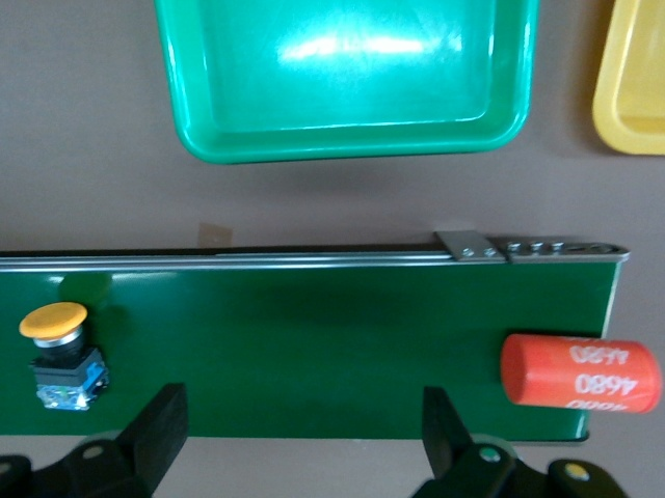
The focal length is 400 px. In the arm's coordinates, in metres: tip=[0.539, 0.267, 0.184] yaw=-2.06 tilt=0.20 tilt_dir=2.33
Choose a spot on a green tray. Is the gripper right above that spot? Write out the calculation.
Green tray: pixel (283, 80)
Spot straight below the gripper: (328, 284)
Gap right in the picture ≈ -0.038 m
Gap up in the picture ≈ 0.139 m
Picture right, in the arm's axes = (cos(yaw), sin(yaw)) = (cos(-2.06), sin(-2.06)) = (-0.470, -0.883)
Picture up, in the arm's axes = (-sin(yaw), cos(yaw)) = (0.883, -0.470)
Move = gap right · picture right + gap up · picture up = -0.038 · (-0.470, -0.883) + 0.139 · (0.883, -0.470) = (0.141, -0.032) m
New position = tip + move = (0.539, 0.267) + (0.141, -0.032) = (0.680, 0.235) m
Distance to move = √(0.141² + (-0.032)²) = 0.145 m
Lined up (within 0.02 m)? 0.145 ≥ 0.02, so no
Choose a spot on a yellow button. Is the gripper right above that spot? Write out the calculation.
Yellow button: pixel (54, 321)
Spot straight below the gripper: (328, 284)
Gap right in the picture ≈ -0.192 m
Gap up in the picture ≈ -0.023 m
Picture right, in the arm's axes = (cos(yaw), sin(yaw)) = (cos(-2.06), sin(-2.06)) = (-0.470, -0.883)
Picture up, in the arm's axes = (-sin(yaw), cos(yaw)) = (0.883, -0.470)
Move = gap right · picture right + gap up · picture up = -0.192 · (-0.470, -0.883) + (-0.023) · (0.883, -0.470) = (0.070, 0.180) m
New position = tip + move = (0.539, 0.267) + (0.070, 0.180) = (0.609, 0.447) m
Distance to move = √(0.070² + 0.180²) = 0.193 m
Lined up (within 0.02 m)? 0.193 ≥ 0.02, so no
